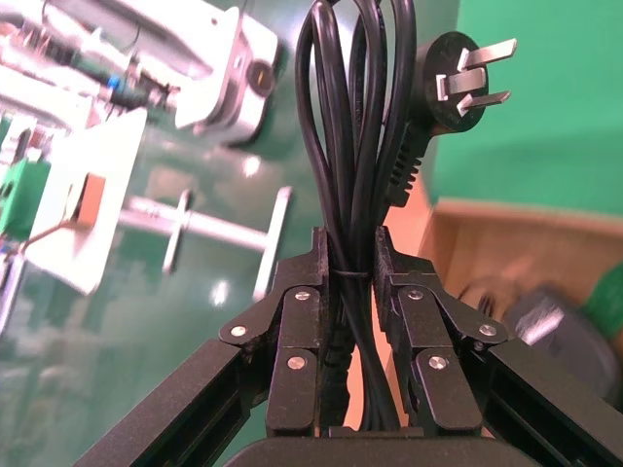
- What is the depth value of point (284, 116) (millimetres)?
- Close to 2035 mm.
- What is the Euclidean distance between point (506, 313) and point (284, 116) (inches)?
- About 71.5 in.
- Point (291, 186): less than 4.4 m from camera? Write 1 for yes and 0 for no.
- 1
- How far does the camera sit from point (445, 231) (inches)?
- That's 16.0 in.
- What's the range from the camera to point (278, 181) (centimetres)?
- Its depth is about 194.2 cm.
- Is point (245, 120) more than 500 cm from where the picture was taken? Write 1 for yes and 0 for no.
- 0
